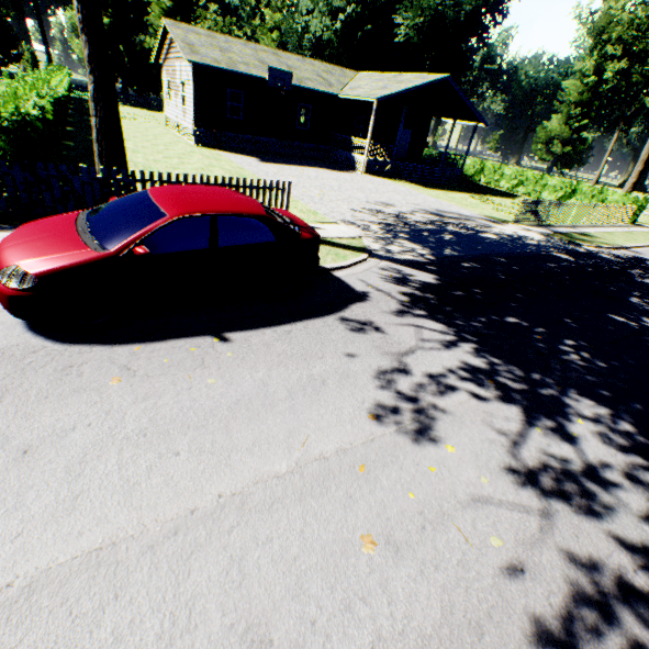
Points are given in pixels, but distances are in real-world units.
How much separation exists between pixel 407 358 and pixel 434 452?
6.04 ft

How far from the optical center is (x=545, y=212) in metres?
17.9

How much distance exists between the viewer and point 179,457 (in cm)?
354

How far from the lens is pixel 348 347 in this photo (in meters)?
5.65

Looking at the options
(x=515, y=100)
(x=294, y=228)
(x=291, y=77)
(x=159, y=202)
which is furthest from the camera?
(x=515, y=100)

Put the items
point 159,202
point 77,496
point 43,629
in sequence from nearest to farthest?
point 43,629, point 77,496, point 159,202

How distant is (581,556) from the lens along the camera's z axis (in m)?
3.27

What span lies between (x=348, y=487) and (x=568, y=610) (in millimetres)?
2011

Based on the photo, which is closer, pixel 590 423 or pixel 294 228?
pixel 590 423

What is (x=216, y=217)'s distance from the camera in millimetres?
5493

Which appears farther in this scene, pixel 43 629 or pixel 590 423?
pixel 590 423

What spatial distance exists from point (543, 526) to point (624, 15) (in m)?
40.6

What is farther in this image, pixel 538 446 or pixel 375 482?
pixel 538 446

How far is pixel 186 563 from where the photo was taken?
2.77 m

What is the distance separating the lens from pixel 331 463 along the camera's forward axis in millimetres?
3732

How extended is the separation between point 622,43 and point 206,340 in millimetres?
61541

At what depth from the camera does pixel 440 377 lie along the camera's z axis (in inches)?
210

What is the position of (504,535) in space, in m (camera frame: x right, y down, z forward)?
(1.72, 2.01, 3.33)

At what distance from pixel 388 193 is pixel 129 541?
63.0 feet

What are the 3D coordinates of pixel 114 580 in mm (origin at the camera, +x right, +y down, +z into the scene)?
(-1518, 1856, 2620)

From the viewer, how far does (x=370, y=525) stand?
10.6 feet

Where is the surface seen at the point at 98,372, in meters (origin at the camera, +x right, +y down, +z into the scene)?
(-2.75, 0.59, 4.37)

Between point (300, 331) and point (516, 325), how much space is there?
465 cm
